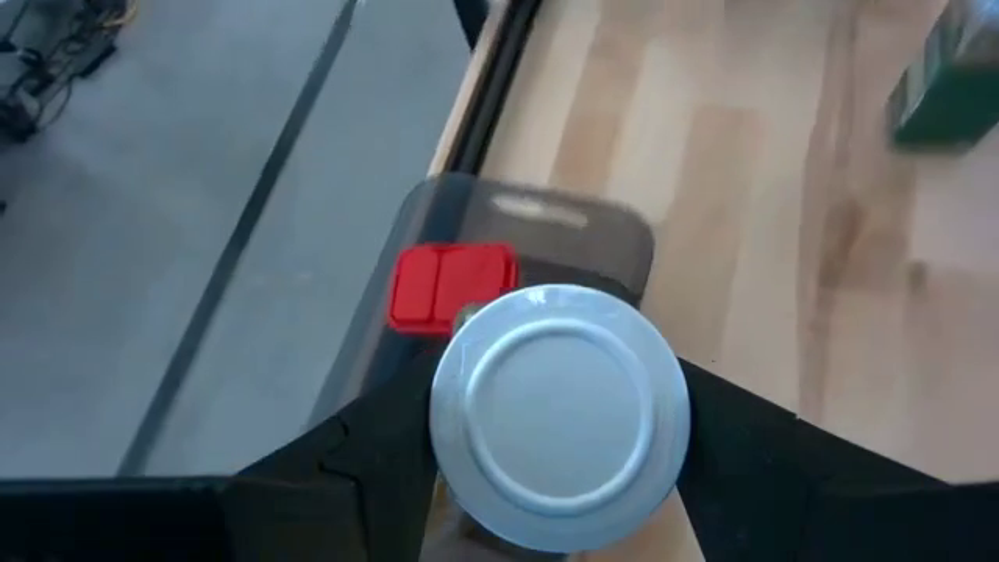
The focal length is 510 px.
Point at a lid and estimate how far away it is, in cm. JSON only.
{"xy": [559, 409], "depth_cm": 8.4}
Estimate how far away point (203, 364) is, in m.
1.454
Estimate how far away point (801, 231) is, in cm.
30.4
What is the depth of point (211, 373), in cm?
143.6
